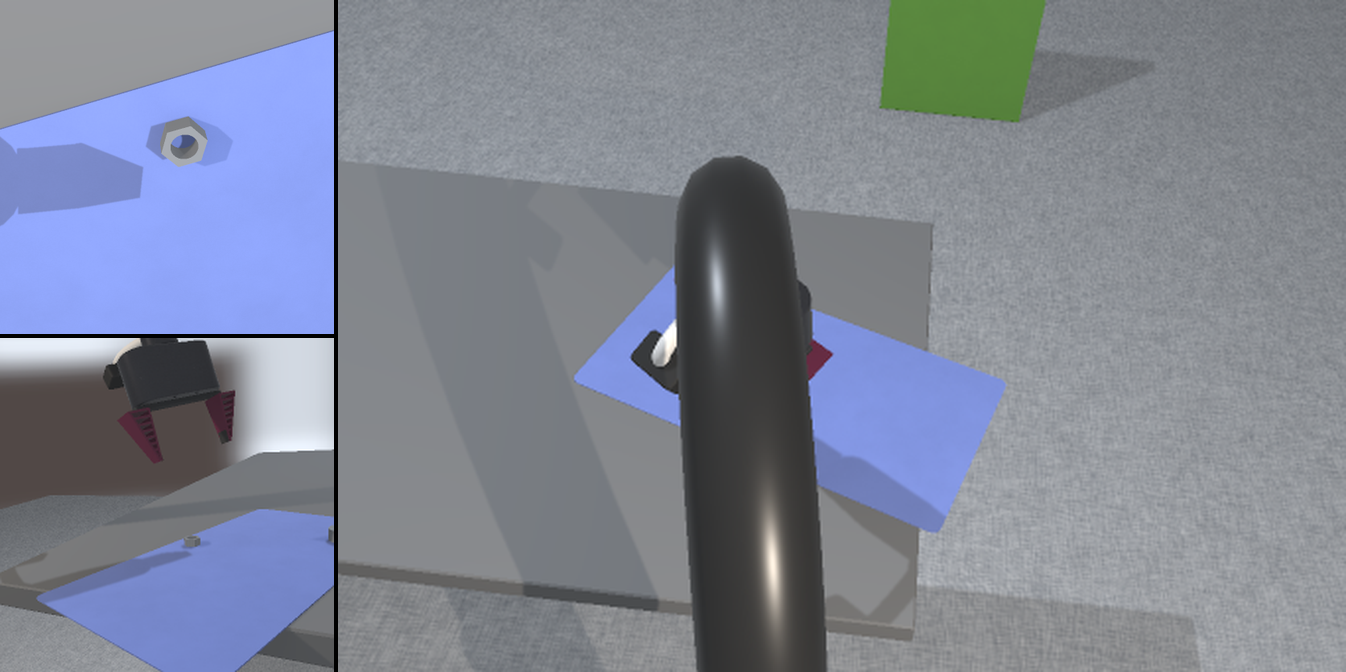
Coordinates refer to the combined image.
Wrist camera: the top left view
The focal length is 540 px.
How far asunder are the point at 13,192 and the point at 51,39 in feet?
0.260

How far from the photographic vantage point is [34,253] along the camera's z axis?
28.9 cm

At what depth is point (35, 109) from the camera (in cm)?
24.8

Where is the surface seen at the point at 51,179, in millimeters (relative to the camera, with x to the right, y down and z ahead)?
(-55, 6, 266)

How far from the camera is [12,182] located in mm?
265

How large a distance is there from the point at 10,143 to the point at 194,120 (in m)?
0.084

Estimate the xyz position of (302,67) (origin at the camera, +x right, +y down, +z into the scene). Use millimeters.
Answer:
(62, -46, 244)

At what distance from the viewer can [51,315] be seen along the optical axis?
313 millimetres

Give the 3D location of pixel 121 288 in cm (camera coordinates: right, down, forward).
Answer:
(-2.5, 6.8, 30.7)

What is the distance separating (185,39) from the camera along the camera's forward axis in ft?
0.770

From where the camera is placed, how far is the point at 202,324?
32.8 cm

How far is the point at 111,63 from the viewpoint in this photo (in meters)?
0.238

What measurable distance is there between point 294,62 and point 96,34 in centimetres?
8.9

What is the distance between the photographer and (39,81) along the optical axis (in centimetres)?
24.1

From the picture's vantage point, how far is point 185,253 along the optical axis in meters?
0.297
